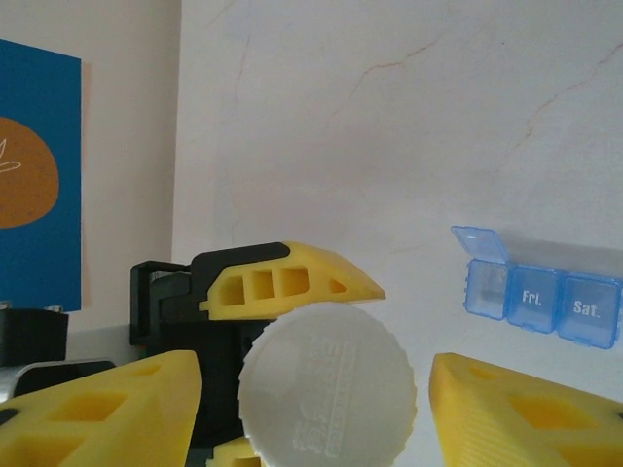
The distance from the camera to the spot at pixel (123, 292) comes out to 689 mm.
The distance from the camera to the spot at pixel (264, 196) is 470 mm.
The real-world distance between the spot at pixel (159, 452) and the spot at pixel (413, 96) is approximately 312 mm.
